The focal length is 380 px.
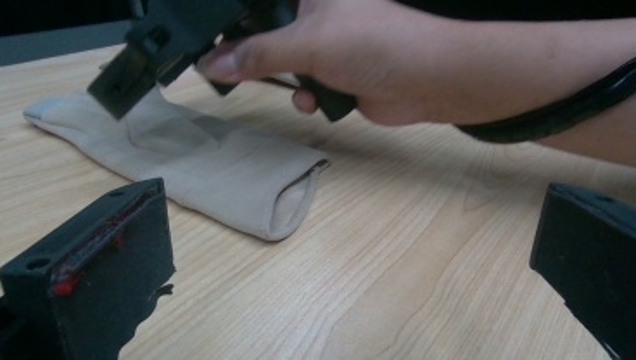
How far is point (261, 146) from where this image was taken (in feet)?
0.872

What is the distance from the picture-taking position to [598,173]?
0.248 metres

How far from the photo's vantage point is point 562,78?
0.571 feet

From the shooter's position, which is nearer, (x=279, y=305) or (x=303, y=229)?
(x=279, y=305)

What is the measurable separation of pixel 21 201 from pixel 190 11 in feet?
0.476

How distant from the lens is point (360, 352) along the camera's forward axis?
0.141 metres

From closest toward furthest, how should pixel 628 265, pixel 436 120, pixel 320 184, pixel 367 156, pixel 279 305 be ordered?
pixel 628 265, pixel 279 305, pixel 436 120, pixel 320 184, pixel 367 156

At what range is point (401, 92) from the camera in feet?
0.653

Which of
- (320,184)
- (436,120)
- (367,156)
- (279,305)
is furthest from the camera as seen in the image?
(367,156)

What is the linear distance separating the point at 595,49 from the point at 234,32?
185mm

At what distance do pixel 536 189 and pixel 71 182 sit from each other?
28.7 centimetres

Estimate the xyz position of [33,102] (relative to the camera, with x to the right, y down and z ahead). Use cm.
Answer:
(-22.9, -6.2, 29.9)

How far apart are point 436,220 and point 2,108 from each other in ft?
1.176

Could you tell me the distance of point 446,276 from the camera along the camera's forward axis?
173 millimetres

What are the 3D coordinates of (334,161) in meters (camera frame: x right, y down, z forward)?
(0.011, -0.012, 0.256)

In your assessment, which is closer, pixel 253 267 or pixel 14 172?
pixel 253 267

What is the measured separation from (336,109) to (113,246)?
0.182m

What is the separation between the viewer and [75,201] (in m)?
0.212

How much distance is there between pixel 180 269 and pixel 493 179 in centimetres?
19.4

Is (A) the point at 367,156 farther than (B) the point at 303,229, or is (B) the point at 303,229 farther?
(A) the point at 367,156

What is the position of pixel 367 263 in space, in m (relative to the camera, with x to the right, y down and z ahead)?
(0.023, 0.040, 0.178)

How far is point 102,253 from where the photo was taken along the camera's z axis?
0.209ft

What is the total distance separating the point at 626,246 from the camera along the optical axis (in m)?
0.068
